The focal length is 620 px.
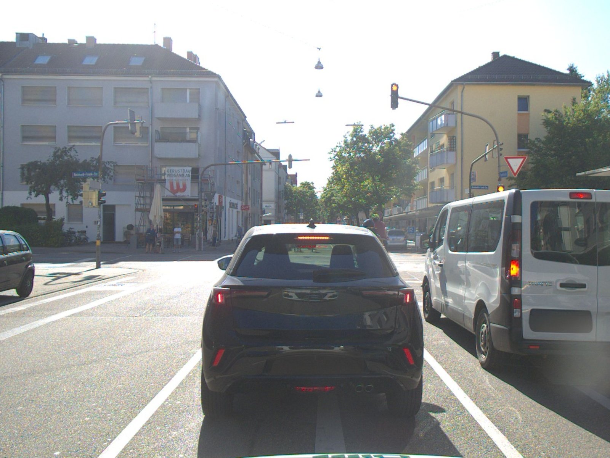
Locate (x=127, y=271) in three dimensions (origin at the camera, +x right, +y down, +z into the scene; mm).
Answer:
(-6282, 1433, 22075)

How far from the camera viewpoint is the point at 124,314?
11.1m

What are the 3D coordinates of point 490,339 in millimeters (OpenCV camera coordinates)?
(2064, 1166, 6782)

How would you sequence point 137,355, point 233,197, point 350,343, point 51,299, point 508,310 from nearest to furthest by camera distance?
point 350,343 < point 508,310 < point 137,355 < point 51,299 < point 233,197

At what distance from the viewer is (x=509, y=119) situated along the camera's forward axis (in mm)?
46602

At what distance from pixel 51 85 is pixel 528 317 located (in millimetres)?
47706

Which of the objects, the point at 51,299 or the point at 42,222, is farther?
the point at 42,222

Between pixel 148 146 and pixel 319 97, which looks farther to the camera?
pixel 148 146

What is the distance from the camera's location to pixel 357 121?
5665cm

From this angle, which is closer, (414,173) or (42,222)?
(42,222)

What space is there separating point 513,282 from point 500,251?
452 mm

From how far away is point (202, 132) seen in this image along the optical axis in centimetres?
4701

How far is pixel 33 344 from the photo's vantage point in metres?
8.31

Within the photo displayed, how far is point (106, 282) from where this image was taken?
17841mm

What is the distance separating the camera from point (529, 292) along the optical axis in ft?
20.1

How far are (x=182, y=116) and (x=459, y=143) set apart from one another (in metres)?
21.0

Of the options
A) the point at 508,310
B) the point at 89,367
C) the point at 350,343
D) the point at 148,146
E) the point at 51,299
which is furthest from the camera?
the point at 148,146

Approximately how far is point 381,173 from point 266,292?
48732mm

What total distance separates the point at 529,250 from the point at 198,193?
41.0m

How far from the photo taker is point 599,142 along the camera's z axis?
37.7m

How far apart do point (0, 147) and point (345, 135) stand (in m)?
29.5

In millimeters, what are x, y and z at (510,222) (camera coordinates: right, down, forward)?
(2146, -62, 6361)

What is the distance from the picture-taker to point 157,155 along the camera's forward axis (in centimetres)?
4581
